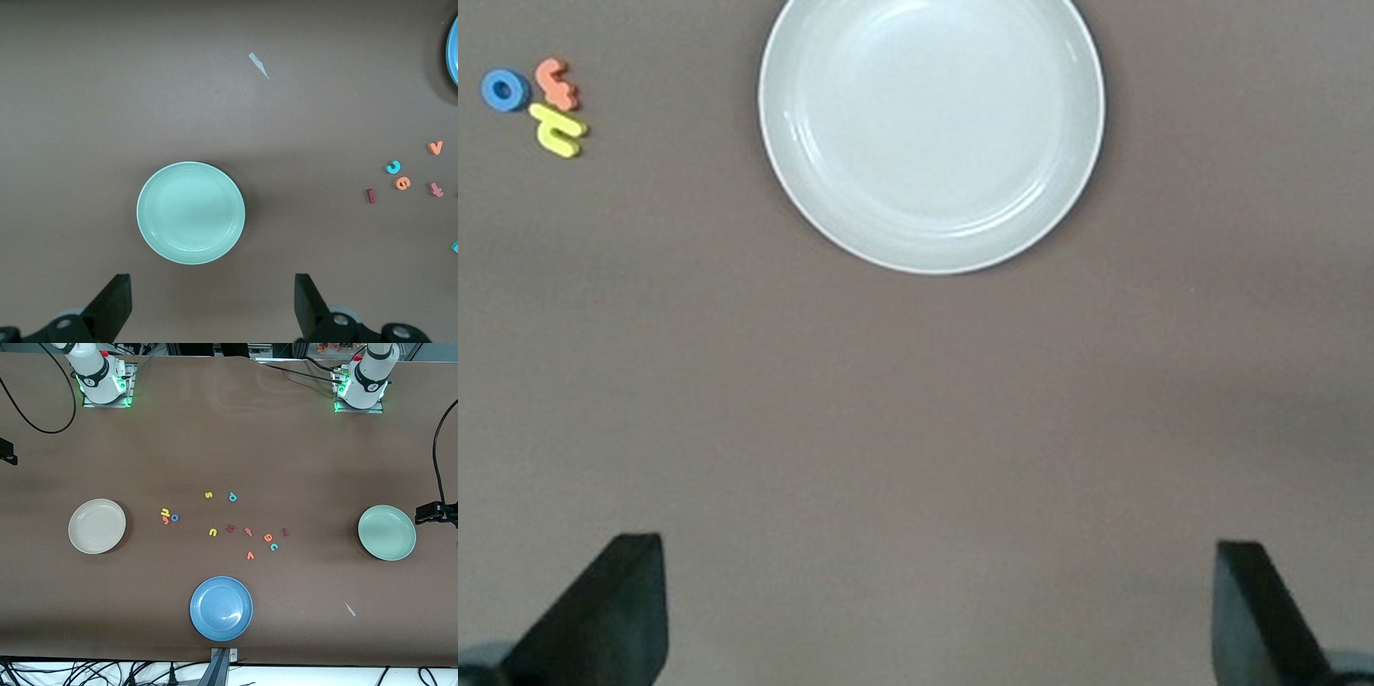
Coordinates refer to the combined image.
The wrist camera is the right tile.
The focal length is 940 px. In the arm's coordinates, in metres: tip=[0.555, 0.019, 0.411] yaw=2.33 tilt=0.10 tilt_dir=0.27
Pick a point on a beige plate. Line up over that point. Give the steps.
Beige plate: pixel (932, 100)
Where the gripper would land: (1018, 180)
Error right in the picture: about -0.051 m
Error up in the picture: about 0.048 m
Picture right, in the arm's axes = (cos(yaw), sin(yaw)) = (cos(2.33), sin(2.33)) = (-0.688, 0.725)
Picture up, in the arm's axes = (-sin(yaw), cos(yaw)) = (-0.725, -0.688)
Move = error right * picture right + error up * picture up = -0.051 * (-0.688, 0.725) + 0.048 * (-0.725, -0.688) = (0.000, -0.070) m
Goal = tip + move = (0.555, 0.019) + (0.000, -0.070) = (0.555, -0.051) m
Distance to move = sqrt(0.000^2 + (-0.070)^2) = 0.070 m
Already lined up (within 0.02 m)? 0.070 >= 0.02, so no
